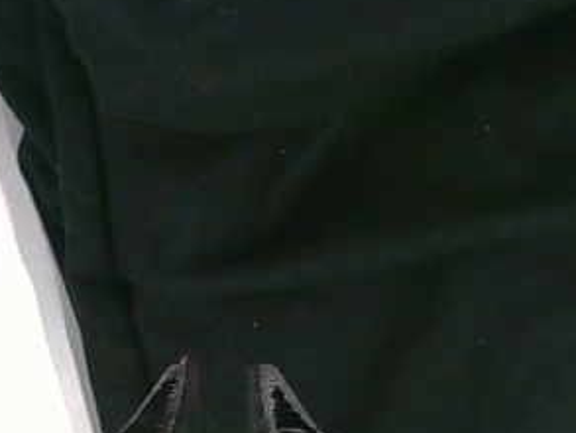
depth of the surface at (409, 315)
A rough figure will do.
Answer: 228 mm.
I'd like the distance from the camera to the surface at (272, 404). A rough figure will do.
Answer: 118 mm.
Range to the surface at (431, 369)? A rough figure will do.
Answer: 232 mm.
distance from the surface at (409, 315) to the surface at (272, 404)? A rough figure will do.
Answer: 116 mm.
